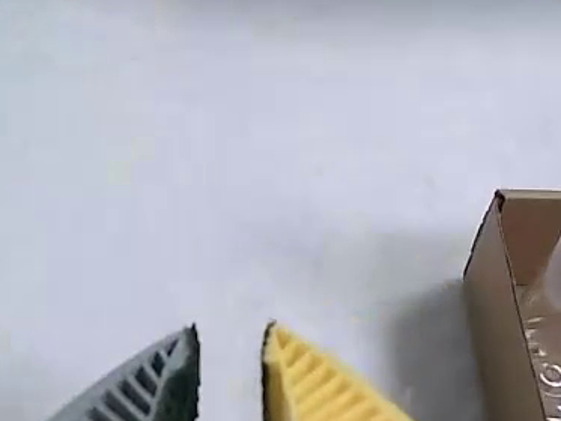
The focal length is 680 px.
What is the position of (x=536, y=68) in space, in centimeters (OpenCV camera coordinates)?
(14.3, -8.0, 39.0)

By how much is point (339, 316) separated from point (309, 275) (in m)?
0.02

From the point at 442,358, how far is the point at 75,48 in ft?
0.89

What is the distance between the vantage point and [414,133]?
13.85 inches

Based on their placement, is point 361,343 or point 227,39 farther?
point 227,39

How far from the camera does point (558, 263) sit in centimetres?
20.4

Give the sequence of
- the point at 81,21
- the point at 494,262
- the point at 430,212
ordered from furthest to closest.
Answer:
the point at 81,21 > the point at 430,212 > the point at 494,262

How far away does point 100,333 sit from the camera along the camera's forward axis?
0.27 meters

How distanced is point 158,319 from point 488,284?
5.01 inches

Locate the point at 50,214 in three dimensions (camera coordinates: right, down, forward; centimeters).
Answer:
(-10.6, 0.2, 30.9)

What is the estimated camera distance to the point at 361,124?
14.01 inches

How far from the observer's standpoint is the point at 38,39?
399mm

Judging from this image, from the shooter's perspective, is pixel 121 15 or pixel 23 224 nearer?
pixel 23 224

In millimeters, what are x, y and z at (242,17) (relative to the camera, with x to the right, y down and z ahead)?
(-23, -120, 421)

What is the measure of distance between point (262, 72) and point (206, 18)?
0.07 meters

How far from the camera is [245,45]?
1.315 ft

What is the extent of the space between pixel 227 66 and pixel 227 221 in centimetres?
11.8

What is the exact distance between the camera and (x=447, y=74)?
0.39m

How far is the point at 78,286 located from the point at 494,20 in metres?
0.30

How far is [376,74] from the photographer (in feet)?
1.26

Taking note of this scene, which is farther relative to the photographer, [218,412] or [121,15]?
[121,15]

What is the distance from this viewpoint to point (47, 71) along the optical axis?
38.0cm

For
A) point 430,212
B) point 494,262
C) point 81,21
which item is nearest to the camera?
point 494,262
